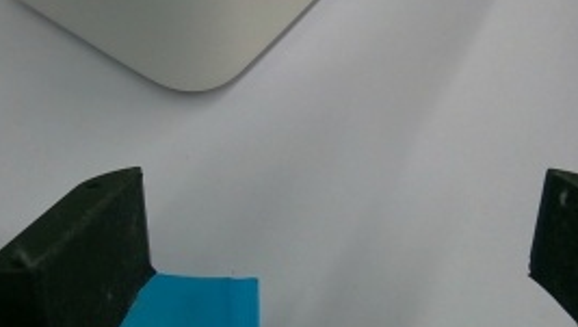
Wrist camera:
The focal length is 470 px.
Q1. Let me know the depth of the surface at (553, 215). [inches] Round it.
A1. 4 in

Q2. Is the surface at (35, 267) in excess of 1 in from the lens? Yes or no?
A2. yes

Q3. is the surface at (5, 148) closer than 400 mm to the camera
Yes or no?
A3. yes

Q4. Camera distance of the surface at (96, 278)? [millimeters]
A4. 77 mm

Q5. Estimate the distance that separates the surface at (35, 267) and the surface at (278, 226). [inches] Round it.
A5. 6 in

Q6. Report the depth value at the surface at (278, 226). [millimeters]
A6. 214 mm

